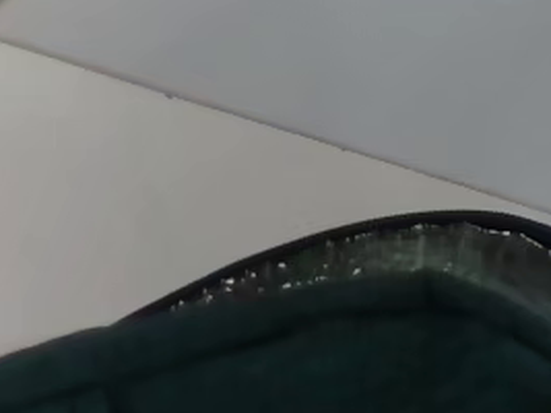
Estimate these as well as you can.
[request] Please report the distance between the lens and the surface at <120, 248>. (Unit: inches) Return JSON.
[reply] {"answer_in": 19.1}
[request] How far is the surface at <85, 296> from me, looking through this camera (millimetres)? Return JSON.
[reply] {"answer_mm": 456}
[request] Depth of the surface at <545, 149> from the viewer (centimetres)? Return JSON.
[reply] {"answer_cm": 74.8}
